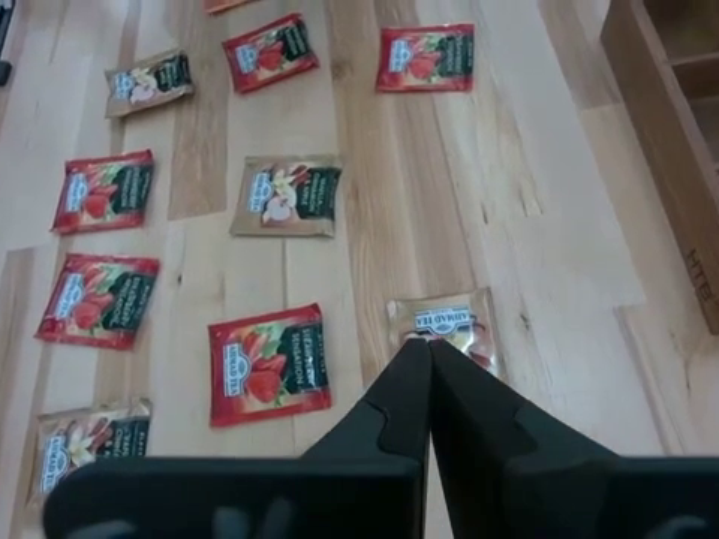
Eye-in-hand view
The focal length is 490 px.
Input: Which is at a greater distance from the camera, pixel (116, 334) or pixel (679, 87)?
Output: pixel (116, 334)
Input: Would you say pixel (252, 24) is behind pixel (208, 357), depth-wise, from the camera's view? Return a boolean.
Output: true
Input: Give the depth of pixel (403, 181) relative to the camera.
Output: 13.6 inches
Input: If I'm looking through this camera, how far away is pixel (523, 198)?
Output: 12.7 inches
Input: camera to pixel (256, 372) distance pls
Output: 11.9 inches
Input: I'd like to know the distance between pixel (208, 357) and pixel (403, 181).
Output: 6.9 inches
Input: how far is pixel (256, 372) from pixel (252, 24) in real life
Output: 12.4 inches
